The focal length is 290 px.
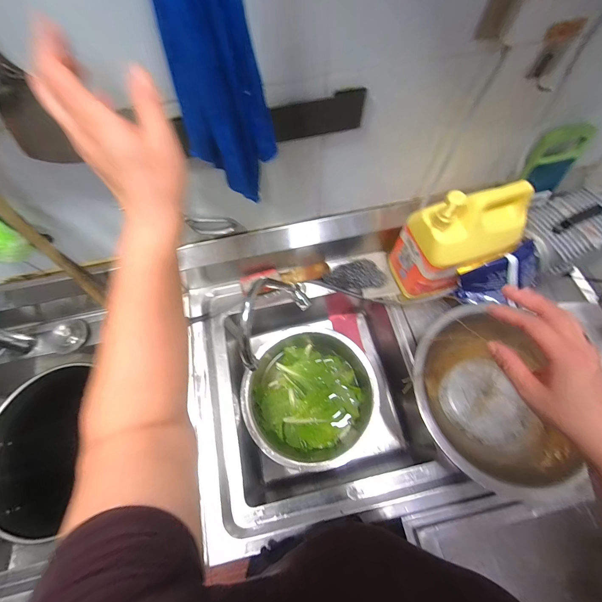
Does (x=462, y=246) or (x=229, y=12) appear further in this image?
(x=462, y=246)

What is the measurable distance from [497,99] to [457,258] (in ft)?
0.907

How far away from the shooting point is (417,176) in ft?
1.982

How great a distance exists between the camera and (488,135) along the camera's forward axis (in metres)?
0.556

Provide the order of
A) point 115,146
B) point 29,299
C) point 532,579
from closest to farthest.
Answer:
point 115,146, point 532,579, point 29,299

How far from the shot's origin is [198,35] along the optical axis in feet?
0.864

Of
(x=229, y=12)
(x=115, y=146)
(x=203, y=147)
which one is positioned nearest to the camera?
(x=115, y=146)

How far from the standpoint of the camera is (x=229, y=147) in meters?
0.366

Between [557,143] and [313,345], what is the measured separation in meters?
0.706

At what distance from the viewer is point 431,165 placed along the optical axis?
0.564 metres

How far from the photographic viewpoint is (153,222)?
9.36 inches

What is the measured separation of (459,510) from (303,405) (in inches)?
15.11

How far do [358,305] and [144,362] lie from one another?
69.4 centimetres

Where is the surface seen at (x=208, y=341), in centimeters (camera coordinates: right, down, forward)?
(-21.9, 9.5, 67.8)

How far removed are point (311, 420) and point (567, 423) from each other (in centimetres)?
56.6

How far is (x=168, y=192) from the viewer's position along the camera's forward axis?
234mm

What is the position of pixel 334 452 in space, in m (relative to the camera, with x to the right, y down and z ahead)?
(0.085, 0.383, 0.724)

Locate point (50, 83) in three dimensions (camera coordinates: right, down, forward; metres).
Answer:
(-0.173, -0.150, 0.197)

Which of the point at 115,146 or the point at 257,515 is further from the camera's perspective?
the point at 257,515

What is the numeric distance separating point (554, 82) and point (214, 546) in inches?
38.06

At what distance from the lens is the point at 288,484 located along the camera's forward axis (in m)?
0.749

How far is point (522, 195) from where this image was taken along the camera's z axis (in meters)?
0.512

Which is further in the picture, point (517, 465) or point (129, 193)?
point (517, 465)
